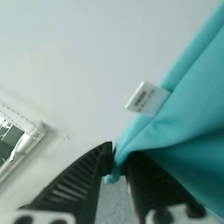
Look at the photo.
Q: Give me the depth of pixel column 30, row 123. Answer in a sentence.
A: Judging by eye, pixel column 30, row 123 is 59.1 cm from the camera.
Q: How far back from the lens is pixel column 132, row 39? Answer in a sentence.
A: The distance between the lens and pixel column 132, row 39 is 51.7 cm.
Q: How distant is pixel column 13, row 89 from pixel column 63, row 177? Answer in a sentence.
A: The estimated distance from pixel column 13, row 89 to pixel column 63, row 177 is 52.9 cm.
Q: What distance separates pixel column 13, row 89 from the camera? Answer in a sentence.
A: The depth of pixel column 13, row 89 is 56.7 cm.
